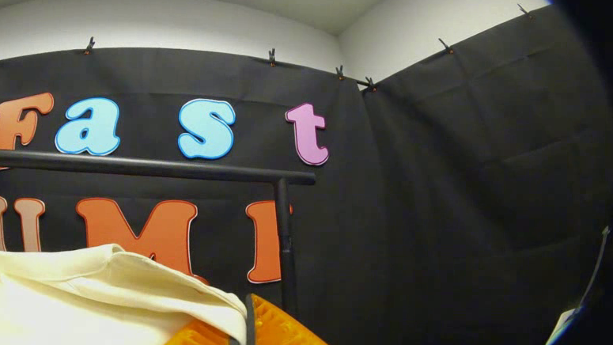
checking depth order, pixel 70,71 or pixel 374,80 nearer the camera?
Pixel 70,71

As seen in the photo, which lies farther from the camera: pixel 210,282 or pixel 339,248?
Pixel 339,248

In this picture, how far from the camera is pixel 320,111?
Approx. 43.6 inches

Work out how far pixel 210,282 is from pixel 320,111.
Approx. 35.0 inches

So how far away from us is pixel 300,138 in this picture?
Approx. 37.9 inches

Any idea how far pixel 300,138 is from pixel 419,54?
Approx. 57.8 inches

Need depth of pixel 419,54 from the camera.
Approx. 64.6 inches

I'd like to know the distance between pixel 70,71 and pixel 374,80.
Approx. 65.7 inches

